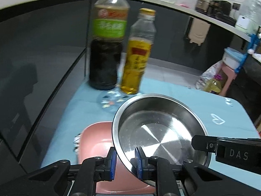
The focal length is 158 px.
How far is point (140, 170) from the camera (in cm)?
10.7
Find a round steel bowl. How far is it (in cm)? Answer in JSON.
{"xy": [157, 129], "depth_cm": 20.1}
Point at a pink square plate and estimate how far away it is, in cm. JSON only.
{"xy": [97, 144], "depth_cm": 27.1}
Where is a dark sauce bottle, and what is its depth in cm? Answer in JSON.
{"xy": [106, 43], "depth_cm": 32.4}
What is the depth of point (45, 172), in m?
0.08
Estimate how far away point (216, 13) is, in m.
1.14
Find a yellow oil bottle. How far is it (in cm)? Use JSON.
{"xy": [137, 58], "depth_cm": 34.3}
